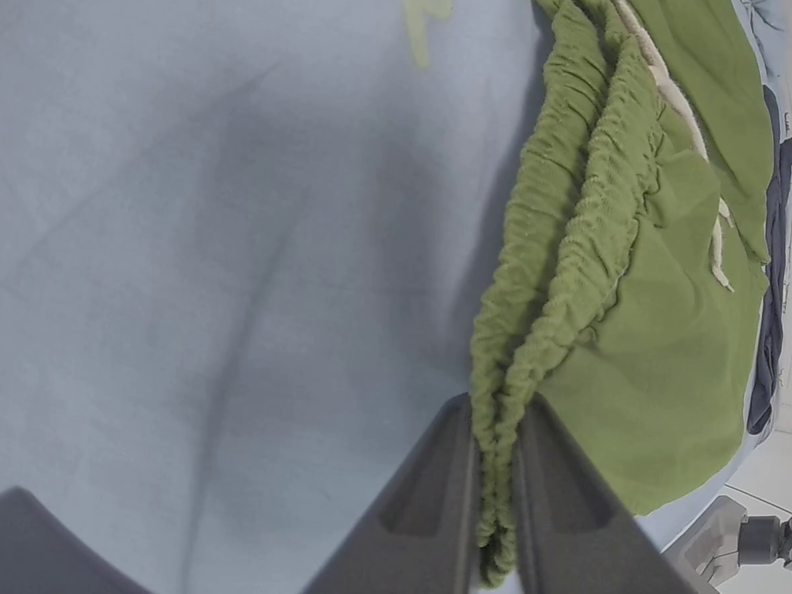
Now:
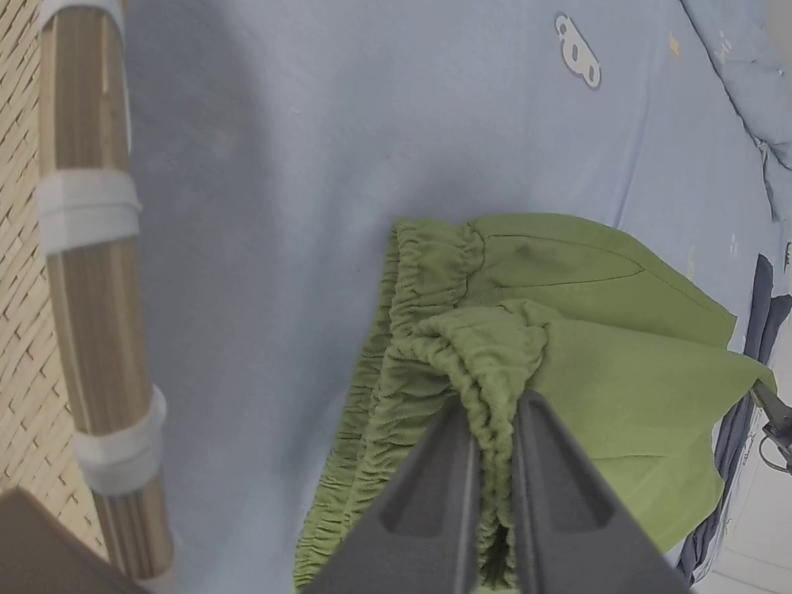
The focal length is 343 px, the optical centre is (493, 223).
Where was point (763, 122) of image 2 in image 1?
out of view
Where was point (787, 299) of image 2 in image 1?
out of view
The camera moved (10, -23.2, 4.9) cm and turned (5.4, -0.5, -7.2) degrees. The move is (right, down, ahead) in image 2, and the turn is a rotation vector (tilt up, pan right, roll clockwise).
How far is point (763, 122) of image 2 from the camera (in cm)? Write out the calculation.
Same point in image 1: out of view, so can't triangulate
Estimated depth ≈ 53.8 cm
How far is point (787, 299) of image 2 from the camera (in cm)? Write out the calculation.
Same point in image 1: out of view, so can't triangulate
Estimated depth ≈ 64.8 cm
